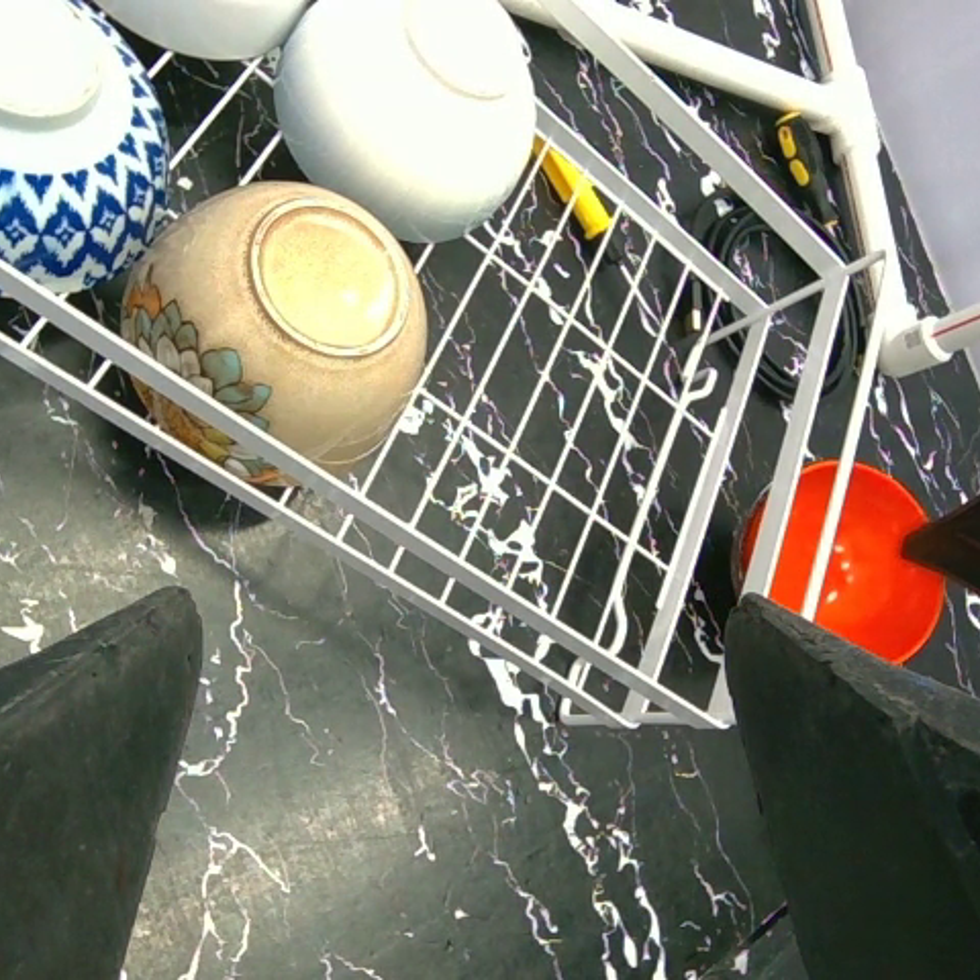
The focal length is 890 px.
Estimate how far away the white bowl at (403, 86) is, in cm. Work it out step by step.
True size ≈ 10.7 cm
Opposite edges: (278, 121), (533, 121)
Size in pixels = 533 − 278 = 255 px
Distance = focal length × true size / size in pixels = 890 × 10.7 / 255 = 37.3 cm
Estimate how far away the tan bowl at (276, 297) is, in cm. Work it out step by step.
True size ≈ 9.9 cm
Opposite edges: (169, 227), (414, 385)
Size in pixels = √((414 − 169)² + (385 − 227)²) = 292 px
Distance = focal length × true size / size in pixels = 890 × 9.9 / 292 = 30.2 cm
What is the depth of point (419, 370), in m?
0.33
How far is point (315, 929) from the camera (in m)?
0.35
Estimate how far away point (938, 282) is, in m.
0.72
